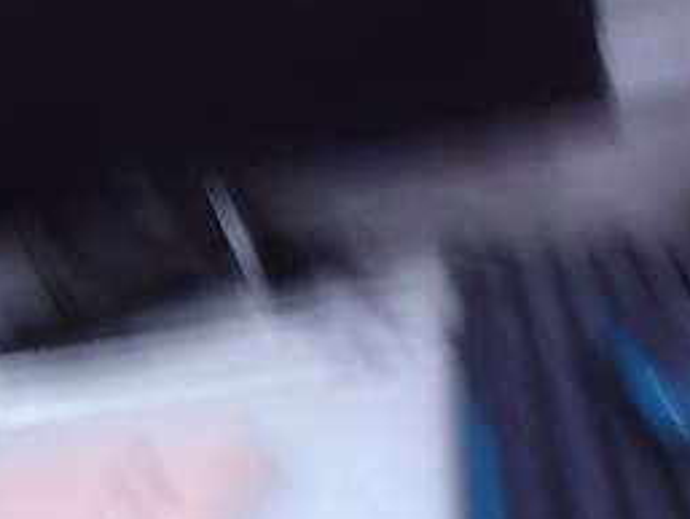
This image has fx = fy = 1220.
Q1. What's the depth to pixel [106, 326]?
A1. Looks like 79.7 cm.

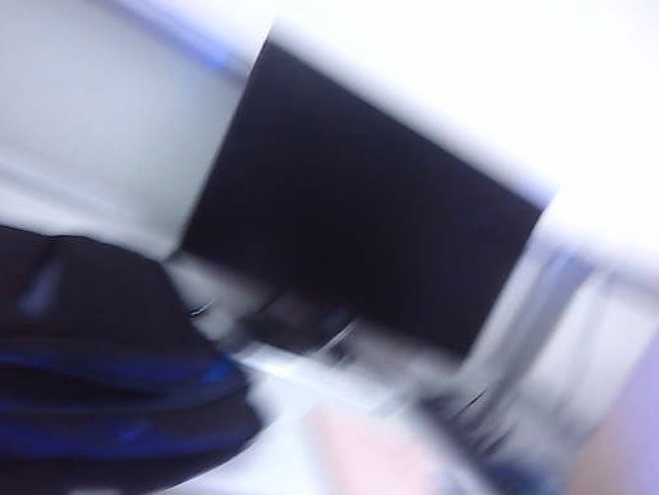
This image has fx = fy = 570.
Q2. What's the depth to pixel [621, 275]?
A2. Looks like 115.0 cm.

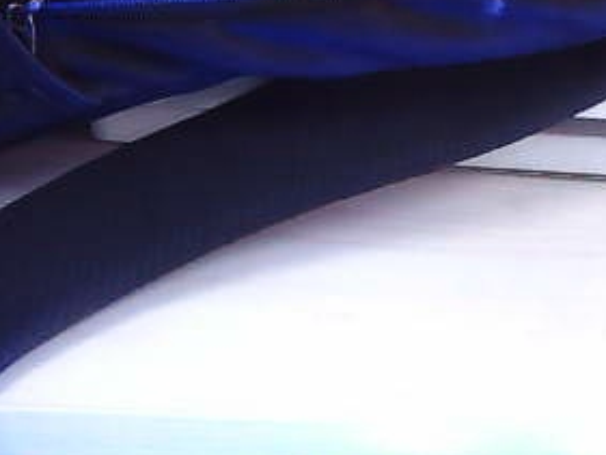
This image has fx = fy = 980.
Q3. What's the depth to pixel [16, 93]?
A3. Looks like 34.0 cm.

